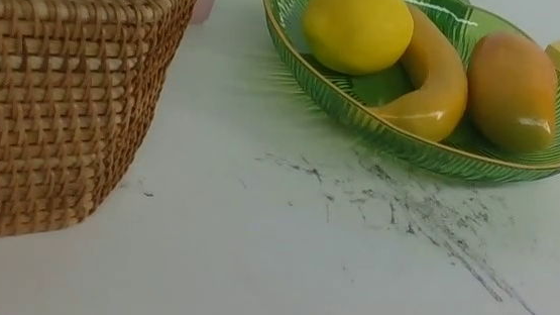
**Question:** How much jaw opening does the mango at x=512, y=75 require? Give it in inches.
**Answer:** Around 2.2 inches.

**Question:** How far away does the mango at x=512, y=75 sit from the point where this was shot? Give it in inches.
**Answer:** Around 23.1 inches.

